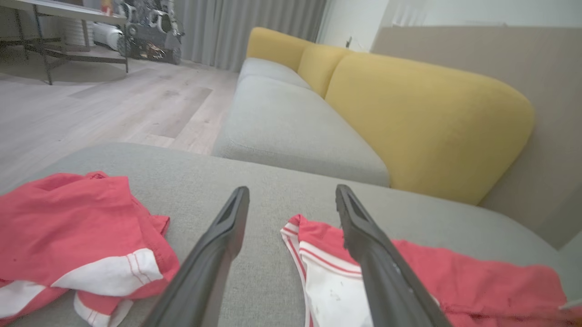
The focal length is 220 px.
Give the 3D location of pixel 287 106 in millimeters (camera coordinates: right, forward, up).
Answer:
(-16, 905, 272)

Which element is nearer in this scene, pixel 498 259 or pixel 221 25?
pixel 498 259

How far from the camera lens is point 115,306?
163mm

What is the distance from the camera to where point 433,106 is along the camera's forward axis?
2.175 ft

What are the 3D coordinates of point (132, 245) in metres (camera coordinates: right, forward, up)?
(-0.142, 0.194, -0.064)

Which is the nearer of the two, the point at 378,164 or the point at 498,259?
the point at 498,259

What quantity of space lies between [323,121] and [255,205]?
0.638 meters

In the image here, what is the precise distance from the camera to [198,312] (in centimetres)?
5.5

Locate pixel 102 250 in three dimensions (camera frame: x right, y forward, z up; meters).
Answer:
(-0.158, 0.181, -0.064)

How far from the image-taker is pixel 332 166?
653mm

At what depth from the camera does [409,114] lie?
2.458 feet

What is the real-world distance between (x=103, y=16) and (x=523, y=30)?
228.5 cm

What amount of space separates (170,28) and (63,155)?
2.543m

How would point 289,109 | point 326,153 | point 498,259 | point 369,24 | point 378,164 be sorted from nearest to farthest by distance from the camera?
point 498,259 → point 326,153 → point 378,164 → point 289,109 → point 369,24

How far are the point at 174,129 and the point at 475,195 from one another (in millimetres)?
1438

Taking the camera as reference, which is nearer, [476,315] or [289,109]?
[476,315]

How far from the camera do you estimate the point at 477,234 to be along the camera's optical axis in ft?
1.395

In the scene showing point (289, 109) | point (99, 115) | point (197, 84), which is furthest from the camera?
point (197, 84)

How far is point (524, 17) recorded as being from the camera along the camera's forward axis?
2.914ft

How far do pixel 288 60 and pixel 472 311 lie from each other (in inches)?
111.18

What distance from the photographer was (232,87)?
2500mm

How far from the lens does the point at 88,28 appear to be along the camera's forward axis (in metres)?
2.294

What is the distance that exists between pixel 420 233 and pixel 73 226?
454mm
